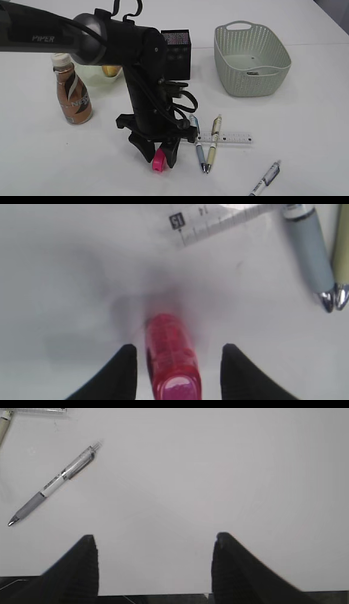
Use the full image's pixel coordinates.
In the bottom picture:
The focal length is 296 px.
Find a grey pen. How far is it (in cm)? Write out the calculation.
Position in the image: (52, 486)
Endpoints: (9, 526), (99, 444)
Size in pixels = sqrt((99 - 9)^2 + (526 - 444)^2) = 122 px
Physical size: about 15.0 cm
Depth = focal length * physical size / size in pixels = 296 * 15.0 / 122 = 36.4 cm
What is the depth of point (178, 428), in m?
0.394
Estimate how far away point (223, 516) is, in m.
0.378
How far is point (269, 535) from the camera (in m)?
0.375
